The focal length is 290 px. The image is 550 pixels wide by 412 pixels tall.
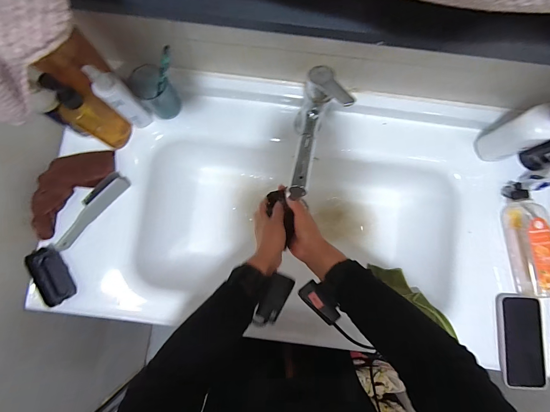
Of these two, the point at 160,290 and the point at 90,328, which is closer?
the point at 160,290

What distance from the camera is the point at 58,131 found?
59.1cm

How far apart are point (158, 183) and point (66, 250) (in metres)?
0.213

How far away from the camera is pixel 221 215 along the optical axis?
2.357 feet

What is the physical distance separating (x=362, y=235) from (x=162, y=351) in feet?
1.721

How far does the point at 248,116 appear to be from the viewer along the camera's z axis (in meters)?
0.651

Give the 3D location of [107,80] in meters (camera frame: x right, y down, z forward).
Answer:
(-0.269, -0.203, 0.474)

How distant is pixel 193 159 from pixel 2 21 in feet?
1.671

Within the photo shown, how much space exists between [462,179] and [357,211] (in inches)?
9.09

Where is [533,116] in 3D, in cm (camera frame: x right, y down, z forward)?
(43.1, -15.0, 49.0)

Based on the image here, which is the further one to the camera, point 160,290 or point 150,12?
point 160,290

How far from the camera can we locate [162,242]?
646 mm

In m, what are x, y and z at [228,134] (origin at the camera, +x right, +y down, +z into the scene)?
(-0.107, -0.163, 0.668)

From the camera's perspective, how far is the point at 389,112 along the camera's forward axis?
1.976ft

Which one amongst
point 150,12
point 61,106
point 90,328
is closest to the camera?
point 150,12

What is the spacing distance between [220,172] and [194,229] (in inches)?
5.85

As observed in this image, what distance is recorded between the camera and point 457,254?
60.2cm

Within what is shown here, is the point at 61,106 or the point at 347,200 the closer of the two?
the point at 61,106

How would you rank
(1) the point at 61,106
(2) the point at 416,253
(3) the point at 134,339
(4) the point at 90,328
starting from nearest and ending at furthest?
1. (1) the point at 61,106
2. (2) the point at 416,253
3. (4) the point at 90,328
4. (3) the point at 134,339

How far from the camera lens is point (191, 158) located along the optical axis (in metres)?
0.670

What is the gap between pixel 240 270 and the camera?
440 millimetres

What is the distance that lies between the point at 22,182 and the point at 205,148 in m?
0.335

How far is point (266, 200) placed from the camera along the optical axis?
1.866 feet
